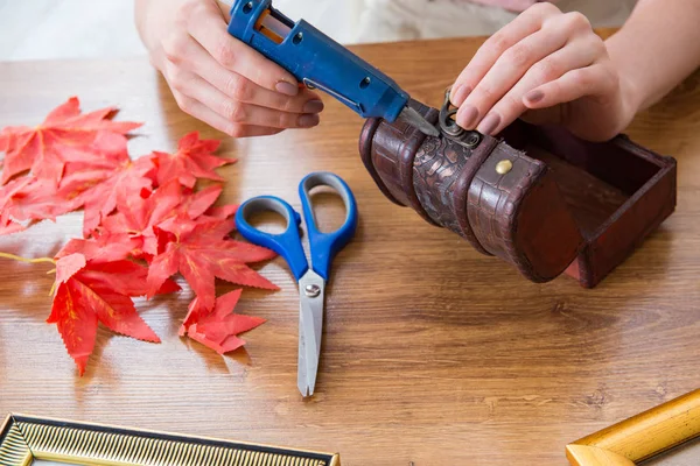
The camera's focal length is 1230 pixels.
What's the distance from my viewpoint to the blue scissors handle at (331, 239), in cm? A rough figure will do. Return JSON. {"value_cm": 82}
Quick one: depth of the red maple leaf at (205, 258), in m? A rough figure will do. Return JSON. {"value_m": 0.82}
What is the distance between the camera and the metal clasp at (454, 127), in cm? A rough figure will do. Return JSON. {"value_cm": 75}
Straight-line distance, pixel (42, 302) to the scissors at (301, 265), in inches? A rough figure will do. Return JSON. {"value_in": 7}
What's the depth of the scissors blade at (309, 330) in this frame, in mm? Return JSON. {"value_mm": 773}
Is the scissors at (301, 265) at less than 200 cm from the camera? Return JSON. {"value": true}
